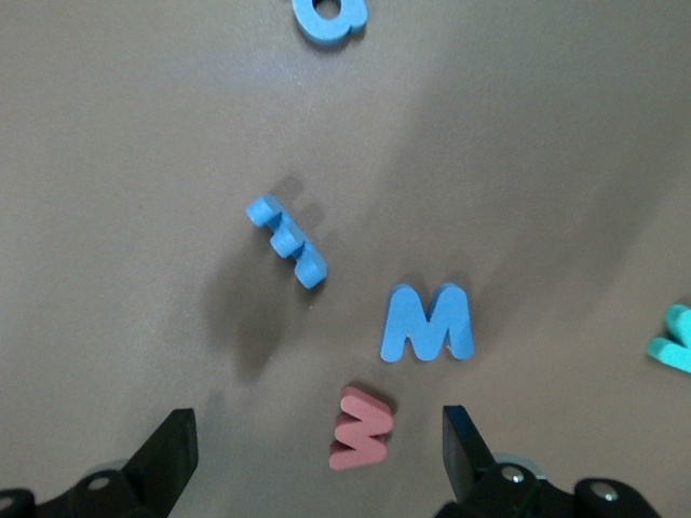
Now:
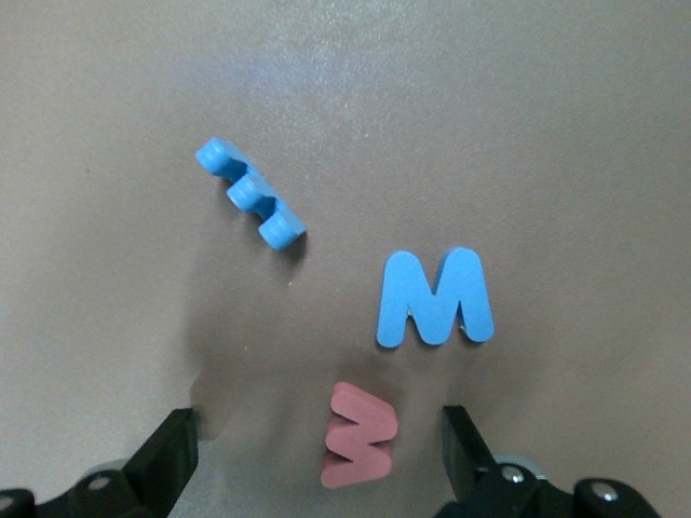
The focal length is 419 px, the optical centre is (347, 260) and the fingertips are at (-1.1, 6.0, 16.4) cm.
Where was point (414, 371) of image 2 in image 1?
[409, 380]
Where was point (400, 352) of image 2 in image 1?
[398, 365]
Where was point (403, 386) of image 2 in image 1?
[400, 391]
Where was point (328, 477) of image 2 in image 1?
[335, 461]
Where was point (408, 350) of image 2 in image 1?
[405, 363]
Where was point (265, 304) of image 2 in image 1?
[288, 324]
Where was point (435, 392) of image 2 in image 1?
[426, 396]
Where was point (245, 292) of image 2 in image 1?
[272, 313]
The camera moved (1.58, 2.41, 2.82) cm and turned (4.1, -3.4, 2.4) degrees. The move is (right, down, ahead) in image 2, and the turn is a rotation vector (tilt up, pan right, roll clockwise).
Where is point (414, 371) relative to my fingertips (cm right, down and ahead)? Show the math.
In image 1: (409, 380)
Lens distortion: small
With the camera's turn undone = (409, 380) rotated by (-4.1, 3.4, -2.4) degrees = (442, 411)
Shift in y = 411 - 371 = 40 px
Pixels from centre = 411 - 260 = 151 px
Depth = (focal length * move down - pixels from centre * move ahead) / shift = (419 * 2.41 - 151 * 2.82) / 40 = (1009.79 - 425.82) / 40 = 583.97 / 40 = 14.6 cm
Right of the camera = (x - centre x) * depth / focal length = (414 - 347) * 14.6 / 419 = 2.3 cm
Down from the camera = (y - centre y) * depth / focal length = (371 - 260) * 14.6 / 419 = 3.9 cm
Offset = (right, down, depth) - fingertips = (2.3, 3.9, 14.6) - (-1.1, 6.0, 16.4) = (3.4, -2.1, -1.8) cm
Would closing now pinch that exact spot? no
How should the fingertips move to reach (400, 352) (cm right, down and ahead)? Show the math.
In image 1: (398, 365)
Lens distortion: small
With the camera's turn undone = (398, 365) rotated by (-4.1, 3.4, -2.4) degrees = (430, 396)
Shift in y = 396 - 352 = 44 px
Pixels from centre = 396 - 260 = 136 px
Depth = (focal length * move down - pixels from centre * move ahead) / shift = (419 * 2.41 - 136 * 2.82) / 44 = (1009.79 - 383.52) / 44 = 626.27 / 44 = 14.2 cm
Right of the camera = (x - centre x) * depth / focal length = (400 - 347) * 14.2 / 419 = 1.8 cm
Down from the camera = (y - centre y) * depth / focal length = (352 - 260) * 14.2 / 419 = 3.1 cm
Offset = (right, down, depth) - fingertips = (1.8, 3.1, 14.2) - (-1.1, 6.0, 16.4) = (2.9, -2.9, -2.2) cm
Would closing now pinch that exact spot? no
